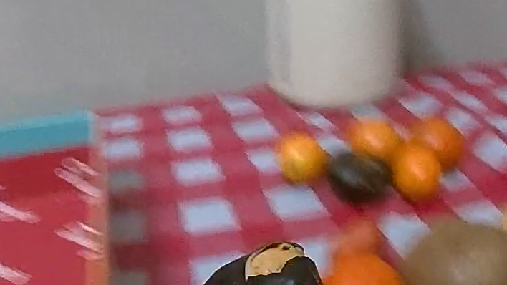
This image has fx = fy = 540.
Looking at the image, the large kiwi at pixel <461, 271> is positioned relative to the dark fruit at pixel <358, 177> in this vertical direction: down.
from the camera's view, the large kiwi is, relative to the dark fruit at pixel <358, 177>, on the right.
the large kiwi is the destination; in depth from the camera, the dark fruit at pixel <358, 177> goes closer
